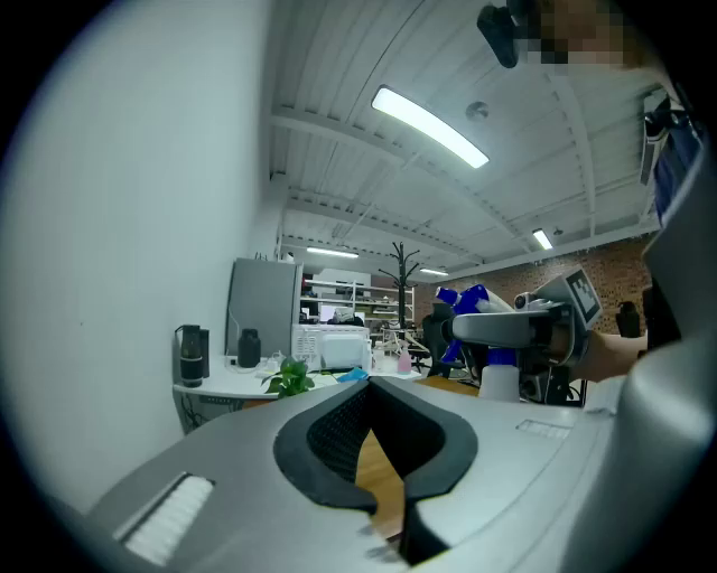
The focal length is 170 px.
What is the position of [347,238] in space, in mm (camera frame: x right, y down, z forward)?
(-237, -1015, 3430)

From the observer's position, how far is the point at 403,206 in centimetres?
234.1

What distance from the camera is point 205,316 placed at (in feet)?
2.391

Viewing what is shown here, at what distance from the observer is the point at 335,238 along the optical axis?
3468mm

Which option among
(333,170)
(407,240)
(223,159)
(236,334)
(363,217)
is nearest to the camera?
(223,159)

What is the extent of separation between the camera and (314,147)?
1462mm

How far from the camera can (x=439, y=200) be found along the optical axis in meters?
2.099

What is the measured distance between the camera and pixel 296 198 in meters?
2.316

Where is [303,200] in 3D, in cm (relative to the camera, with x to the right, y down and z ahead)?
(-86.0, -133.3, 235.5)

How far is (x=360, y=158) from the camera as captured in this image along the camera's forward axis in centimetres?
159.5

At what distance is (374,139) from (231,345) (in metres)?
2.142

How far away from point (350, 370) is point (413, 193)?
7.324 ft

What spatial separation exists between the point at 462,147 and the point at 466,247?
9.266 feet

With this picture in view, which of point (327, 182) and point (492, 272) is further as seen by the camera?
point (492, 272)

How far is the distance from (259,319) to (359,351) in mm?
774

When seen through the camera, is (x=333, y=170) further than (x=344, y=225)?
No

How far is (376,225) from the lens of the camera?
2.754 m
